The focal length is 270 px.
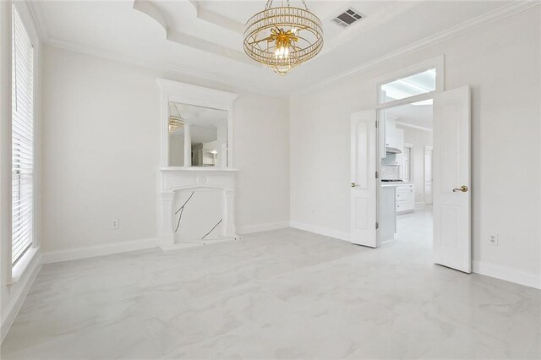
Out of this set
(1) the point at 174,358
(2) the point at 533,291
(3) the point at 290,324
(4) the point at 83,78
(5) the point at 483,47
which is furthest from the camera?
(4) the point at 83,78

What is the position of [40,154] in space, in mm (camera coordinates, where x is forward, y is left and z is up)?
(3258, 2750, 309)

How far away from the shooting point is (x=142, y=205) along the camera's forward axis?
13.1 ft

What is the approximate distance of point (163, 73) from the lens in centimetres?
416

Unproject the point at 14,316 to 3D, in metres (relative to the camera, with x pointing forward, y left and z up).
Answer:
(2.04, 1.92, -1.03)

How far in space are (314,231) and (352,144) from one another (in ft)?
5.88

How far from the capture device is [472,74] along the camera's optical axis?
3.04 meters

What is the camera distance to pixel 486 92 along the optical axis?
9.59 ft

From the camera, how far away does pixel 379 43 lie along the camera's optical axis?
137 inches

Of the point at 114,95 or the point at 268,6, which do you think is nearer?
the point at 268,6

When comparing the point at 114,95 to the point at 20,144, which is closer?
the point at 20,144

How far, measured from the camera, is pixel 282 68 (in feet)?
9.84

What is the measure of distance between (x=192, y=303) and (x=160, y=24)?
2.97 m

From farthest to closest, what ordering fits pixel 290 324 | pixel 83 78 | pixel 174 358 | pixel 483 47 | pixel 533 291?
pixel 83 78
pixel 483 47
pixel 533 291
pixel 290 324
pixel 174 358

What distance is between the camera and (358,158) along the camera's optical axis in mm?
4234

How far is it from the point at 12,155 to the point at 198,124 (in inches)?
103

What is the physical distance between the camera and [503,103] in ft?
9.20

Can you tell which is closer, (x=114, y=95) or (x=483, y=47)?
(x=483, y=47)

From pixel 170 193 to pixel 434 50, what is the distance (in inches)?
160

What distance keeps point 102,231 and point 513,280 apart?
4788 millimetres

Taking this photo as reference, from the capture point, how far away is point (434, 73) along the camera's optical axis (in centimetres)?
495

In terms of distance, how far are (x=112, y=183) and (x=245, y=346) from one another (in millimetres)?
3038

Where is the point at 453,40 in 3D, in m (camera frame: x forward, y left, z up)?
(3.19, -2.14, 1.64)
